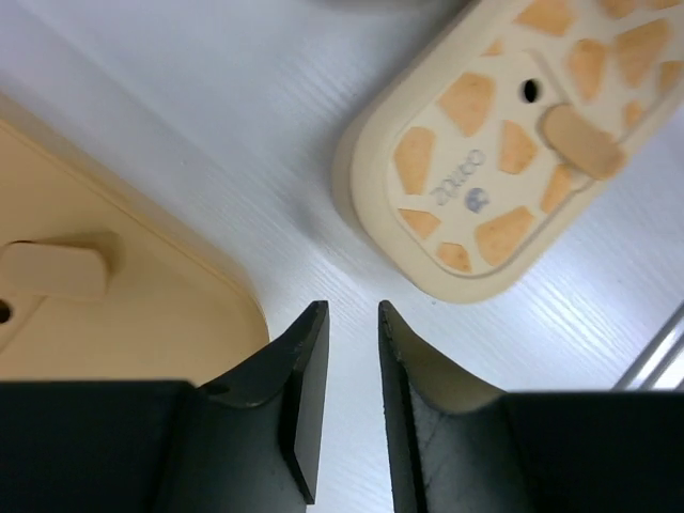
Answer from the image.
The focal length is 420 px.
**Question:** Give me the depth of the spot at pixel (599, 86). No need to be exact. Spell it out.
**Answer:** Eighteen centimetres.

**Question:** Say how much deeper the spot at pixel (659, 76) sits than the spot at pixel (494, 488). No need to be exact. Spell it out.
**Answer:** Fifteen centimetres.

**Question:** Is it the case that the spot at pixel (485, 457) is closer to the camera than the spot at pixel (493, 150)? (yes/no)
**Answer:** Yes.

**Question:** Give me the depth of the spot at pixel (378, 126). No need to be exact. Spell it out.
**Answer:** Sixteen centimetres.

**Question:** What is the Euclidean distance between the spot at pixel (586, 360) and the spot at pixel (599, 86)? No need to be exact. Spell it out.
**Answer:** Eighteen centimetres.

